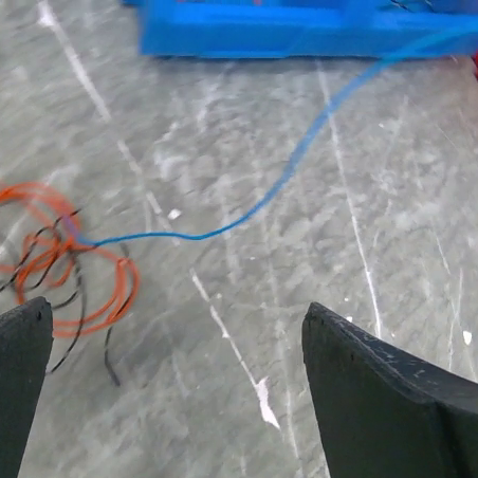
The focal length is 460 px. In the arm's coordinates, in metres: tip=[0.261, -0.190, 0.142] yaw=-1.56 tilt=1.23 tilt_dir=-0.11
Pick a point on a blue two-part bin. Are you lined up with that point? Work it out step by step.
Blue two-part bin: at (207, 29)
Going straight down, the gripper lands at: (117, 353)
Offset right in the image ≈ 0.036 m
Offset up in the image ≈ 0.197 m
Image right, in the arm's axes = (cos(yaw), sin(yaw)) = (cos(-1.56), sin(-1.56)) = (0.011, -1.000)
Image up, in the arm's axes = (-sin(yaw), cos(yaw)) = (1.000, 0.011)
Move = offset right × image right + offset up × image up = 0.036 × (0.011, -1.000) + 0.197 × (1.000, 0.011) = (0.197, -0.034) m
Target = tip + move = (0.261, -0.190) + (0.197, -0.034) = (0.458, -0.224) m
Distance to move = √(0.197² + (-0.034)²) = 0.200 m
Lined up (within 0.02 m)? 0.200 ≥ 0.02, so no
